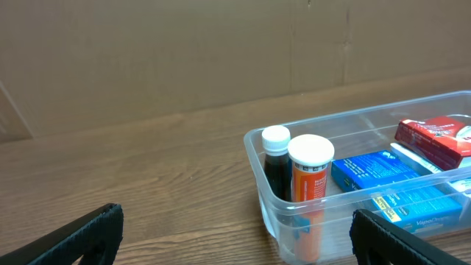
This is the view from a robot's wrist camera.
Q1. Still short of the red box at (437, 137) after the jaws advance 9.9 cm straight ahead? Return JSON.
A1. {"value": true}

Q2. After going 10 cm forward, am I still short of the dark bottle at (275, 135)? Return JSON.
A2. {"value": true}

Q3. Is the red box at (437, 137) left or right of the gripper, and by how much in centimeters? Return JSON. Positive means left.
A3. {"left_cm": -23.0}

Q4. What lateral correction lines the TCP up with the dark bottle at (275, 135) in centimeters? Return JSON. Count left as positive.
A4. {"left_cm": -4.1}

